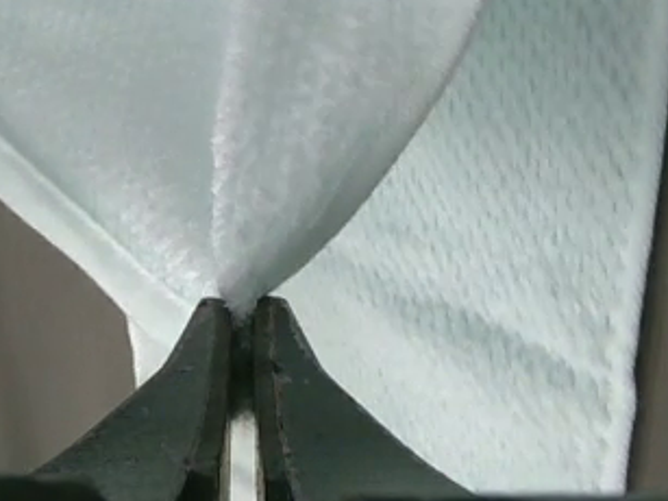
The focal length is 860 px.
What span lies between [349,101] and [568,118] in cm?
5.5

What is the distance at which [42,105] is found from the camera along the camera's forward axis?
209 millimetres

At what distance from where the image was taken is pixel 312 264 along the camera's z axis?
10.45 inches

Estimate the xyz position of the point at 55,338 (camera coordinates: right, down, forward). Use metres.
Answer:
(-0.153, 0.048, 0.462)

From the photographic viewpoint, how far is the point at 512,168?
20.1 cm

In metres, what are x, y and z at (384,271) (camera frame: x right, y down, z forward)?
(0.014, 0.005, 0.241)

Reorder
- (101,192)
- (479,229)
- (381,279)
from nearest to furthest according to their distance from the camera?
(101,192), (479,229), (381,279)

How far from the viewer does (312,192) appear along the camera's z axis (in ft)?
0.492

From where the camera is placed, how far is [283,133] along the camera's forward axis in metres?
0.156

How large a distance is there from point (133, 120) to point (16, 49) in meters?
0.050

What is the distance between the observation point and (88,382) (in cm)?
44.3

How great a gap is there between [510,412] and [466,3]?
0.351 feet

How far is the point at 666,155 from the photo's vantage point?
17.4cm

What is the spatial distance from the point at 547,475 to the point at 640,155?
0.287 feet

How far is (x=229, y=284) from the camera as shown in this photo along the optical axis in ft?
0.466

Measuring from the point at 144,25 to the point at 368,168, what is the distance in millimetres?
93

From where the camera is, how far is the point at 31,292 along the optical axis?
469 millimetres

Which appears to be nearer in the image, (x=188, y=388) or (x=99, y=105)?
(x=188, y=388)

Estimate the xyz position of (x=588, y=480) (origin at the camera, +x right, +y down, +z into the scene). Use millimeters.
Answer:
(60, 54, 211)

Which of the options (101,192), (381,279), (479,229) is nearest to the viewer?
(101,192)

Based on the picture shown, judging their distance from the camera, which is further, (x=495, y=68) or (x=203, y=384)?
(x=495, y=68)

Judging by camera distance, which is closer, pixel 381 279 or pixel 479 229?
pixel 479 229

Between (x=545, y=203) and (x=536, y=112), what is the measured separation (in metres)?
0.021
